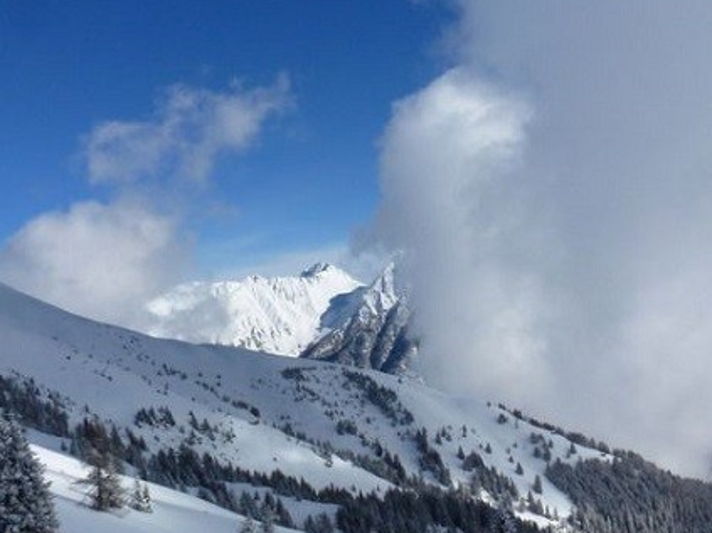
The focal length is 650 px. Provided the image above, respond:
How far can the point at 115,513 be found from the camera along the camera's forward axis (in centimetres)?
4682

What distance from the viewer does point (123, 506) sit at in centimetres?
4874

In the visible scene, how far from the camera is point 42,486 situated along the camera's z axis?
32393 mm

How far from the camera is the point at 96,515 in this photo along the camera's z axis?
4393 centimetres

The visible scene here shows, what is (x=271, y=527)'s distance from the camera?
157 ft

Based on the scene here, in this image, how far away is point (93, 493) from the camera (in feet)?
160

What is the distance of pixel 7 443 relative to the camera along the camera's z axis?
111 ft
